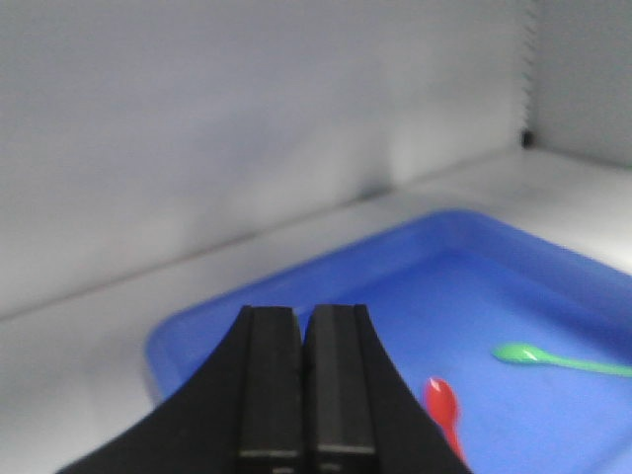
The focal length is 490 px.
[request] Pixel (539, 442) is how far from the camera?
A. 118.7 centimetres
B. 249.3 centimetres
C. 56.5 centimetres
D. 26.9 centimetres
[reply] D
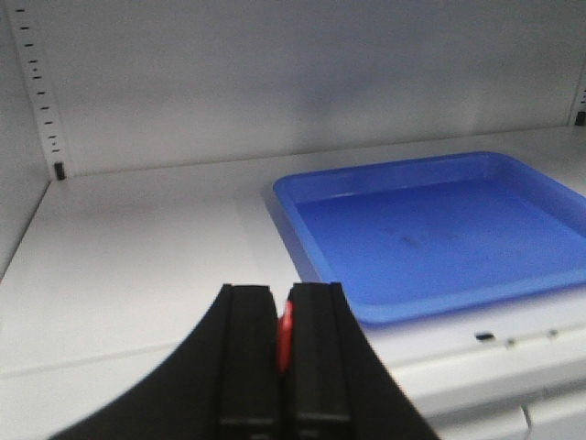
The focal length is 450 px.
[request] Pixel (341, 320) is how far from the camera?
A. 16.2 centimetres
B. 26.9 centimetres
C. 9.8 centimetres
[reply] C
